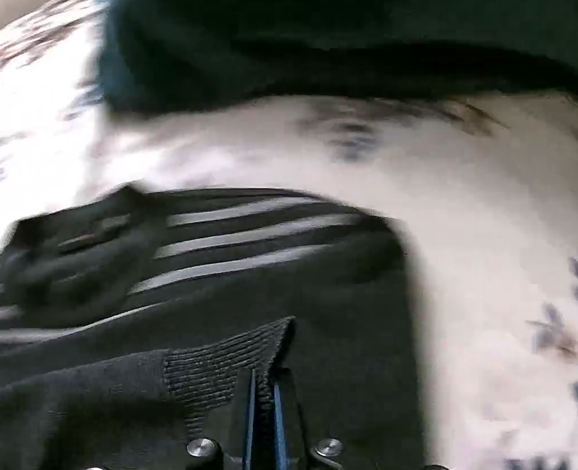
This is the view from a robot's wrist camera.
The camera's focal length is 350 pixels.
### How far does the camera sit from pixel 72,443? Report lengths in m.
Approx. 0.133 meters.

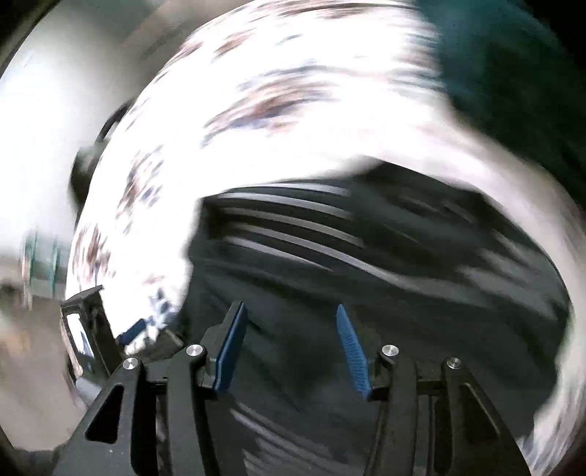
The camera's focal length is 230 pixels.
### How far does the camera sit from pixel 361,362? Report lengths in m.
Approx. 0.072 meters.

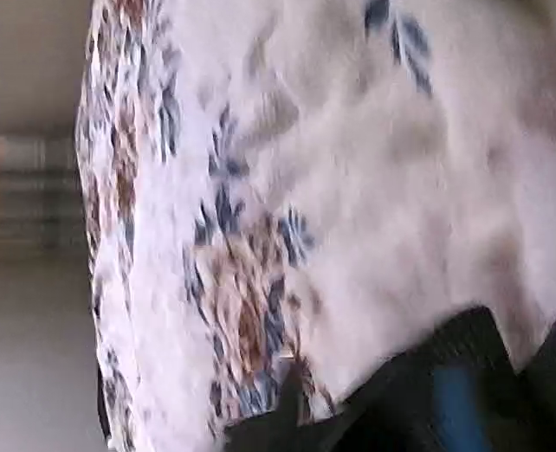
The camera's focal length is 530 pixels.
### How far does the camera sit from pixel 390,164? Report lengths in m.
Approx. 0.227 meters.

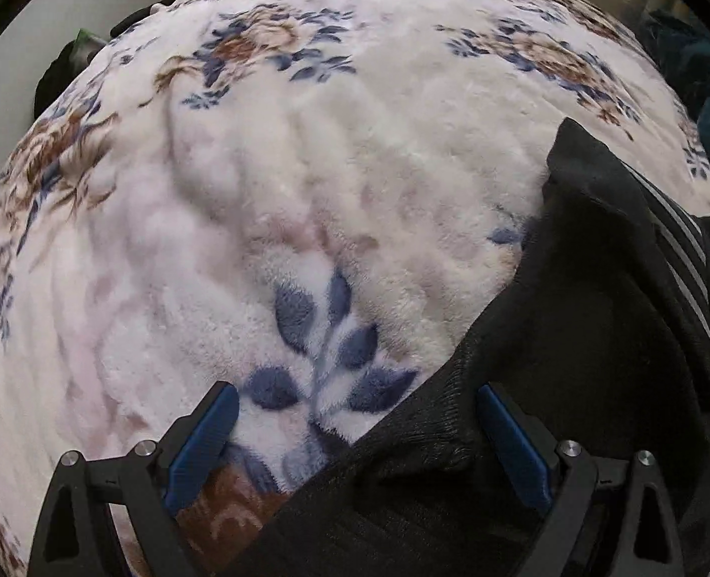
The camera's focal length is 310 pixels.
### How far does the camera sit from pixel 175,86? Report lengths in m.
Approx. 0.164 meters.

